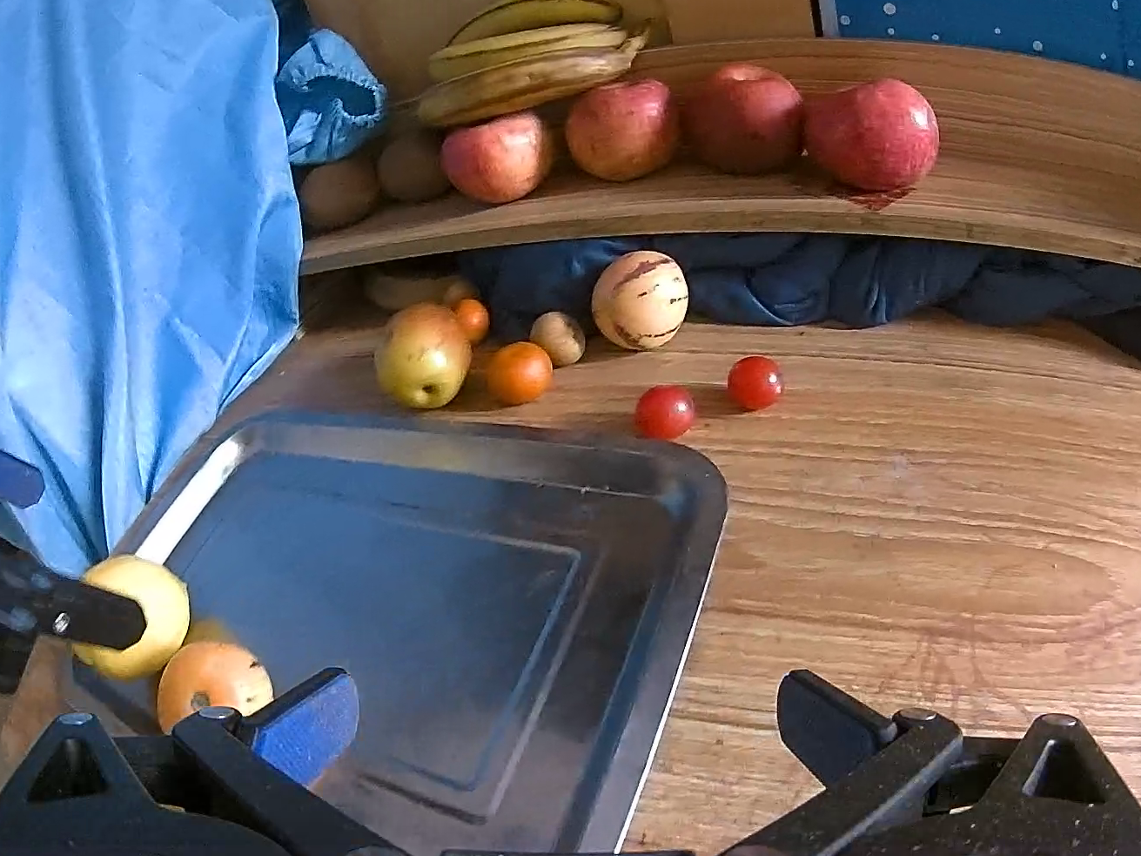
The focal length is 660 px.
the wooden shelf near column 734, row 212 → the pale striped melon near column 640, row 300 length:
0.064 m
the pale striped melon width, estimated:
0.047 m
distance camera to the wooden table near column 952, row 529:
0.209 m
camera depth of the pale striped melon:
0.295 m
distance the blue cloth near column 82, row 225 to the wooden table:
0.469 m
